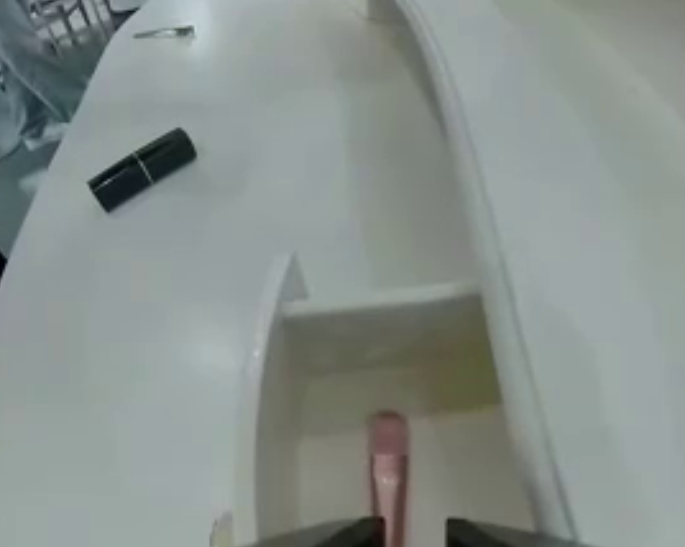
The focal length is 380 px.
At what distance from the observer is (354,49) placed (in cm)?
34.5

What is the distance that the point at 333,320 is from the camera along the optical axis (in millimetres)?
127

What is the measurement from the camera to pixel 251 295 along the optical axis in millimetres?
195

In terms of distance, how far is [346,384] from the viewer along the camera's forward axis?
0.499 ft

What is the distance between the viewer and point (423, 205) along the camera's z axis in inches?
8.71

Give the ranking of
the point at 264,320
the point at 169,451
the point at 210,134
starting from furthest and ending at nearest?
the point at 210,134 > the point at 169,451 > the point at 264,320

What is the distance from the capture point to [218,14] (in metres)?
0.419

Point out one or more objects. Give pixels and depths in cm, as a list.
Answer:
- open drawer [366, 328]: 13.1 cm

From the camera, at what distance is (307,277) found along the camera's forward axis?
0.652ft

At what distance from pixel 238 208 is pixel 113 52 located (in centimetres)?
32.3

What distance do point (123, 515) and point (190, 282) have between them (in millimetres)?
116

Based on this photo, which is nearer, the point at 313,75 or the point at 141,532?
the point at 141,532

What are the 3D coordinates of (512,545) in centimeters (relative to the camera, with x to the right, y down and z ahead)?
(3.8, 6.4, 7.0)

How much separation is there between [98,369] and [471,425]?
18.0 cm

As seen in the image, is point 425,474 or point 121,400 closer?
point 425,474

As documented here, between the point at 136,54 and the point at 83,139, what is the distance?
0.461ft

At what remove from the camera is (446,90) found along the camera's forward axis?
0.512ft

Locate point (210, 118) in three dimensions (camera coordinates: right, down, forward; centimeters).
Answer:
(-10.0, -11.7, 28.9)
